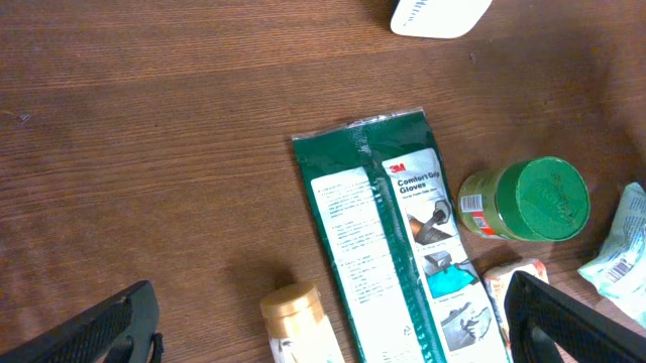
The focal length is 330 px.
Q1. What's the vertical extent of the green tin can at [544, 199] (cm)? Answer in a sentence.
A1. I'd say 8.5 cm.

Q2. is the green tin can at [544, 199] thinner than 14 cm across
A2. Yes

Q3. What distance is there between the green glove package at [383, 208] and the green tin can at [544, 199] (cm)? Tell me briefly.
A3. 12.7 cm or so.

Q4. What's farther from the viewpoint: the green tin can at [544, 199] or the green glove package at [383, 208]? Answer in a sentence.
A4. I think the green glove package.

